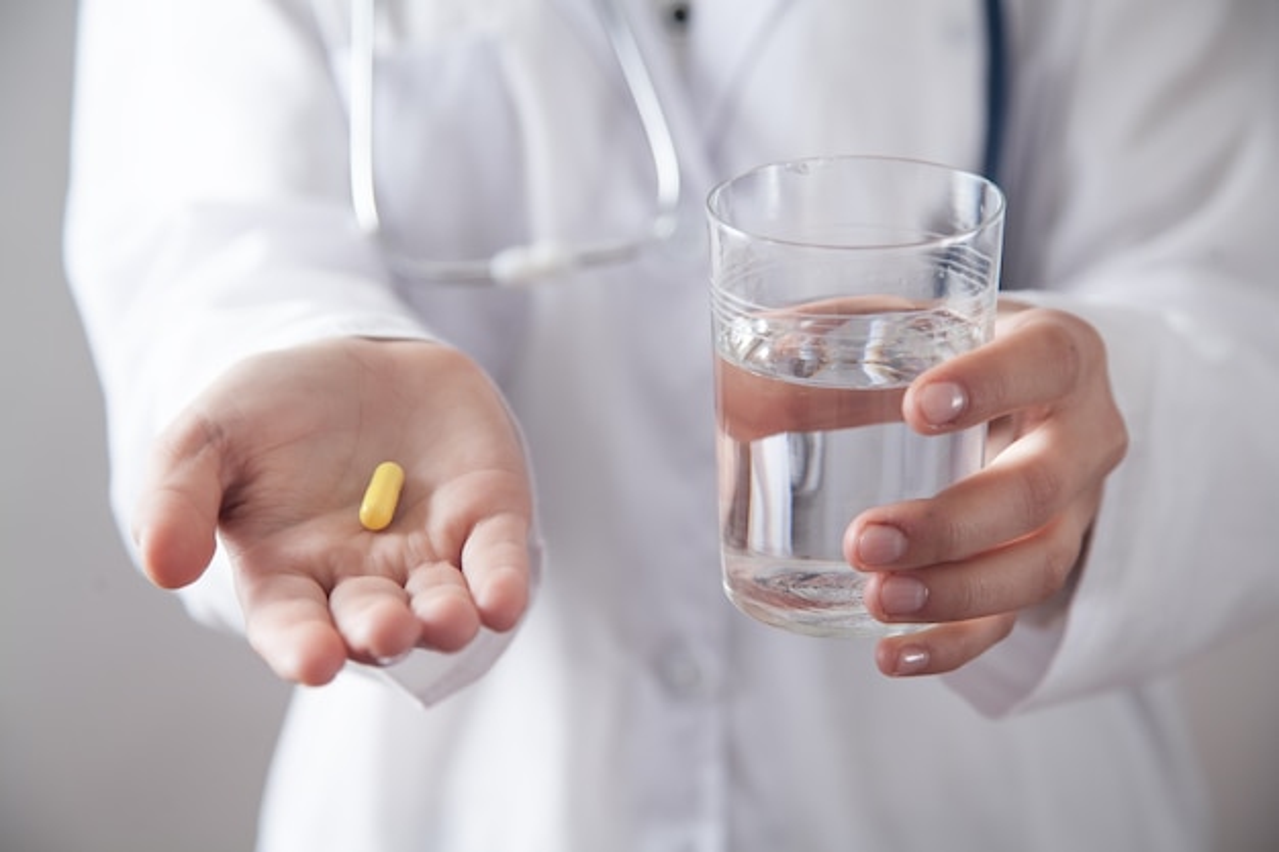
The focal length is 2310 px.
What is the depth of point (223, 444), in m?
0.587
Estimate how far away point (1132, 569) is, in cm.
68.1
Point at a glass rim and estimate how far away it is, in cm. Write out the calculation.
Location: (859, 158)
Edge pixels: (705, 201), (1006, 205)
Size in pixels = √((1006 − 705)² + (205 − 201)²) = 301 px
True size ≈ 7.1 cm
Distance = focal length × true size ÷ size in pixels = 2310 × 7.1 ÷ 301 = 54.5 cm
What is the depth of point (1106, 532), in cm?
66.9
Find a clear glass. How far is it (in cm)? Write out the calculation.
Location: (838, 362)
Edge pixels: (781, 624), (879, 158)
Size in pixels = √((879 − 781)² + (624 − 158)²) = 476 px
True size ≈ 11.6 cm
Distance = focal length × true size ÷ size in pixels = 2310 × 11.6 ÷ 476 = 56.3 cm
